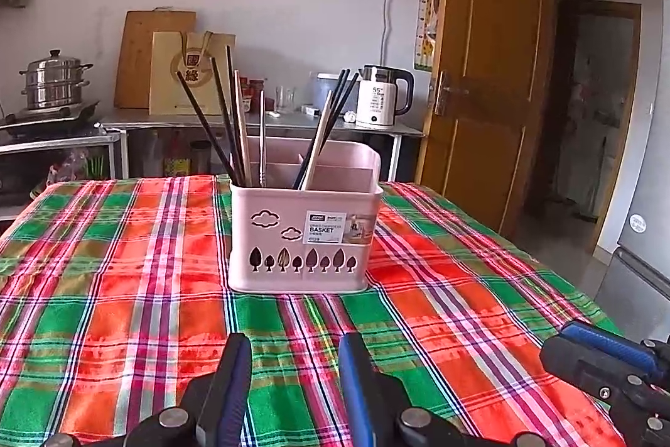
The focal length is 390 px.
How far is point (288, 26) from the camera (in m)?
1.534
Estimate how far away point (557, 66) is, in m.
2.518
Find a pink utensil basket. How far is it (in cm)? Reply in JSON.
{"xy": [307, 242], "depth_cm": 37.5}
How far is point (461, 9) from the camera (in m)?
1.234
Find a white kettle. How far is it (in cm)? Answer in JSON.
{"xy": [377, 86], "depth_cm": 130.3}
